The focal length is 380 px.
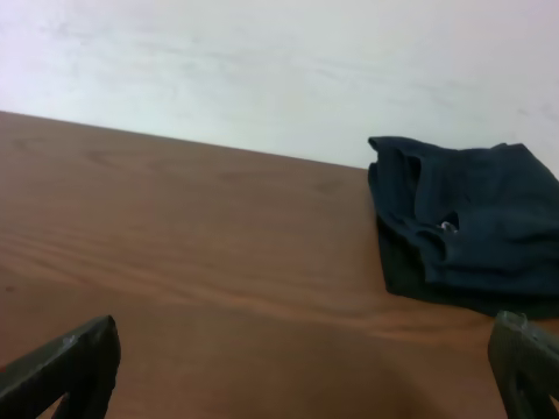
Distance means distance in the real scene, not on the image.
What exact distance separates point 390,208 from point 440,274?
9.8 cm

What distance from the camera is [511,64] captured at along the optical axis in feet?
1.65

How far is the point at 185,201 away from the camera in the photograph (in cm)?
46.9

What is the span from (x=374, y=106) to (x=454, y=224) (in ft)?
0.89

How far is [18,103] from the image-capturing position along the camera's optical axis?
647 mm

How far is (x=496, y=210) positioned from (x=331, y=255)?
0.559 feet

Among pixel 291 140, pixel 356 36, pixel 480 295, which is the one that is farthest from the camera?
pixel 291 140

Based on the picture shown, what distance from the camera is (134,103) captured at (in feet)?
2.01

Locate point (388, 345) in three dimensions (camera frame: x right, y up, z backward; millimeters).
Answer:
(91, -113, -310)

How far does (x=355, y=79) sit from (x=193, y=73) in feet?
0.80

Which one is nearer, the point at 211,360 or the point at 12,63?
the point at 211,360

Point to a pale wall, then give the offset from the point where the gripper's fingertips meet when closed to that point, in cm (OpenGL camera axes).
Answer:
(280, 70), offset (-0.4, 23.9, -46.0)

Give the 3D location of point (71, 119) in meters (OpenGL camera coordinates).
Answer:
(-0.345, 0.150, -0.645)

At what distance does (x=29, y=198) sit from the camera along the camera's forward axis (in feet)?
1.45

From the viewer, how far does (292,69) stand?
551 millimetres

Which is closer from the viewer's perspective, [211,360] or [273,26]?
[211,360]

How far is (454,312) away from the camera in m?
0.35

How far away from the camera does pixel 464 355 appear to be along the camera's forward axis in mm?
307
